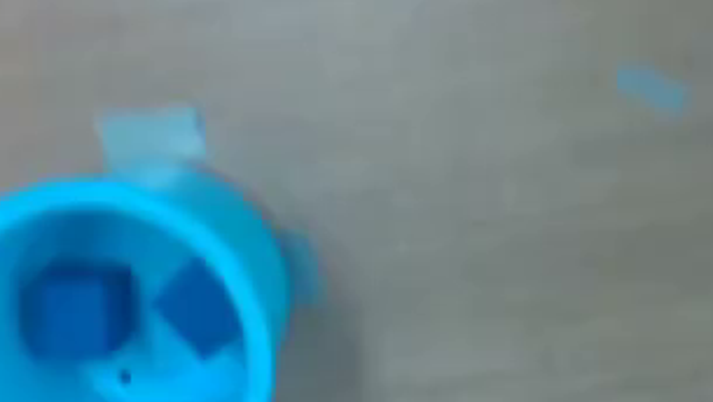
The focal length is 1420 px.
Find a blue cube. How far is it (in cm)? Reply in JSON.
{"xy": [75, 302], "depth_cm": 44.5}
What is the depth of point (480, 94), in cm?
45.0
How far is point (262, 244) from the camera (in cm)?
44.5
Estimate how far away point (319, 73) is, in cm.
45.1
